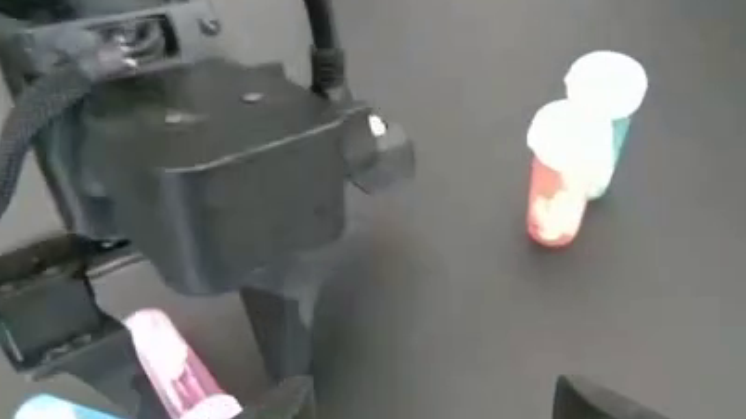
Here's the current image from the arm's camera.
Prompt: Swinging the camera right or left: which one points it more at the white cap at pixel <605, 80>?
Response: Right.

Prompt: Which image half, left or right, should the arm drop a lid in so it is on the other side from the pink bottle at pixel <201, 406>?
Response: Right.

Prompt: Making a two-panel strip of the pink bottle at pixel <201, 406> and the white cap at pixel <605, 80> arranged as they are in the photo, which panel goes on the right, the pink bottle at pixel <201, 406> or the white cap at pixel <605, 80>?
Response: The white cap.

